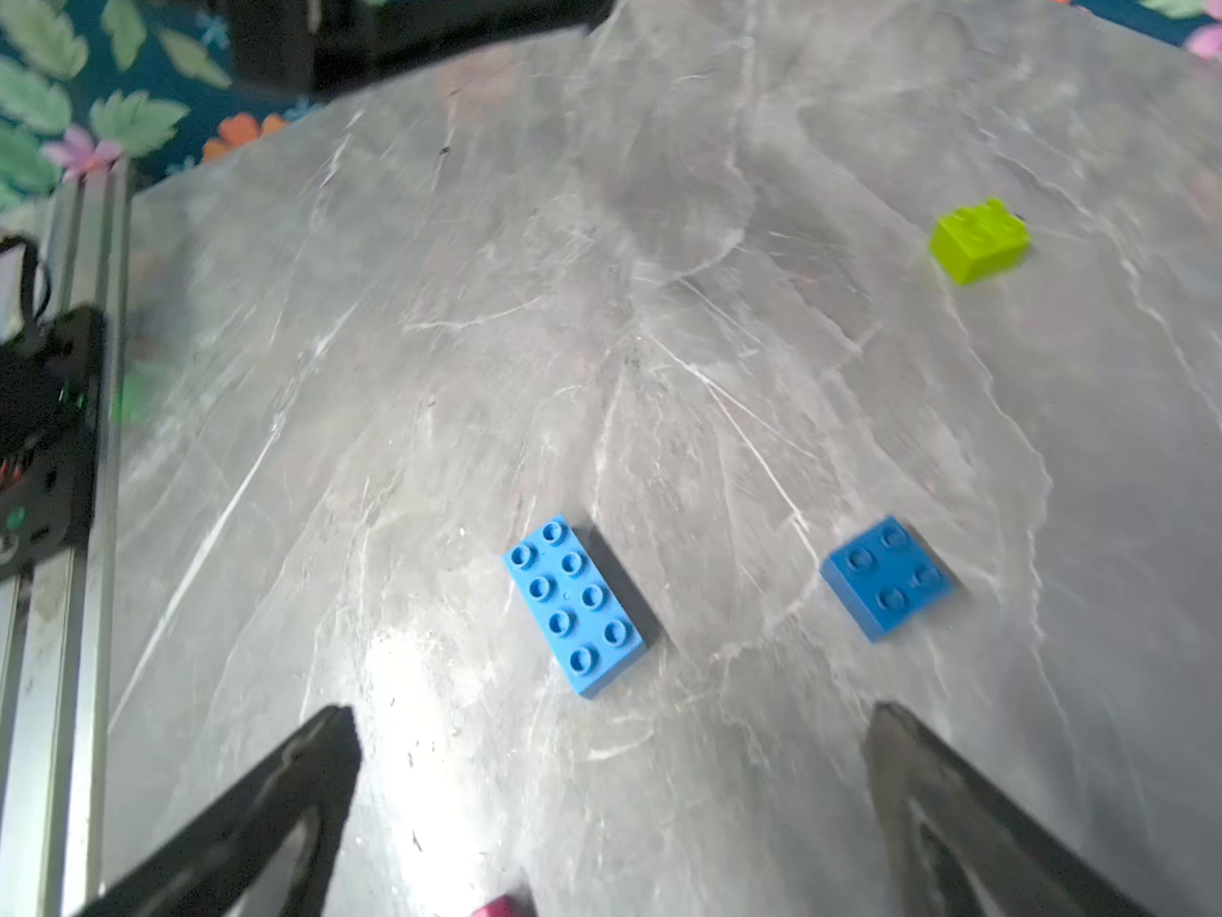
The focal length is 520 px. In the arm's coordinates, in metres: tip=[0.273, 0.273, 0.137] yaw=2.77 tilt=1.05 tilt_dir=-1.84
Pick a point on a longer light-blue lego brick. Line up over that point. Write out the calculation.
Longer light-blue lego brick: at (583, 621)
Spot straight below the gripper: (652, 772)
Offset right in the image: about -0.024 m
Offset up in the image: about 0.047 m
Image right, in the arm's axes = (cos(yaw), sin(yaw)) = (cos(2.77), sin(2.77)) = (-0.932, 0.363)
Image up, in the arm's axes = (-sin(yaw), cos(yaw)) = (-0.363, -0.932)
Move = offset right * image right + offset up * image up = -0.024 * (-0.932, 0.363) + 0.047 * (-0.363, -0.932) = (0.005, -0.053) m
New position = tip + move = (0.273, 0.273) + (0.005, -0.053) = (0.278, 0.220) m
Distance to move = sqrt(0.005^2 + (-0.053)^2) = 0.053 m
Already lined up (within 0.02 m)? 0.053 >= 0.02, so no
